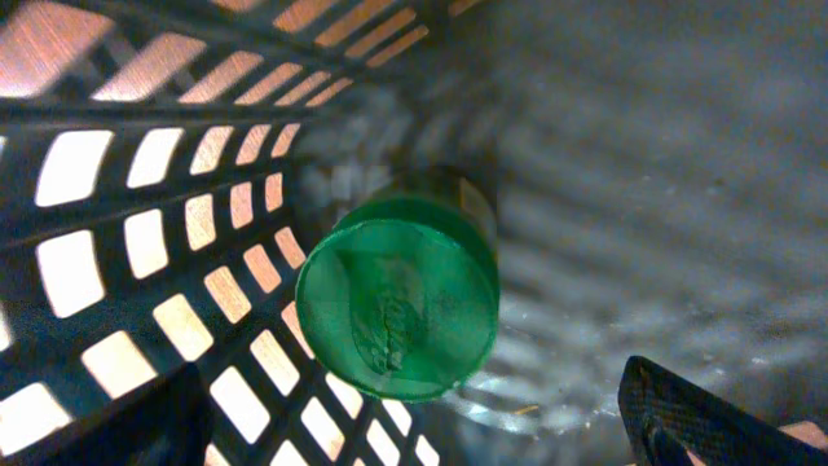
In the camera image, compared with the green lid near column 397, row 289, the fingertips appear lower.
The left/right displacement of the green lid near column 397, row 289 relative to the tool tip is 0.005 meters left.
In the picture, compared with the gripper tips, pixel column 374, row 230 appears higher.
